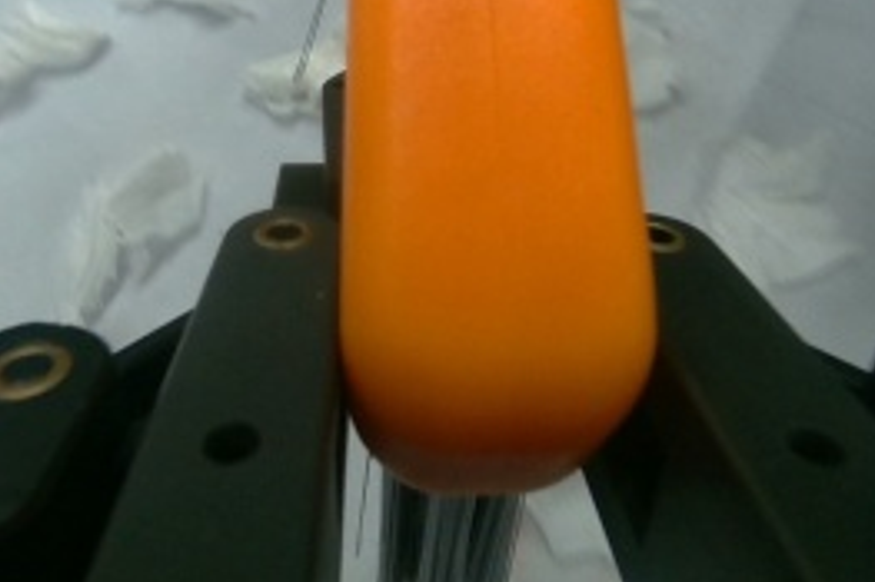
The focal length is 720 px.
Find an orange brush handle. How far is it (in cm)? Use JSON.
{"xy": [494, 271], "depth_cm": 6.6}
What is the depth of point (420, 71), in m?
0.07
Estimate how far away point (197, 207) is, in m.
0.22
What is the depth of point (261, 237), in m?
0.09
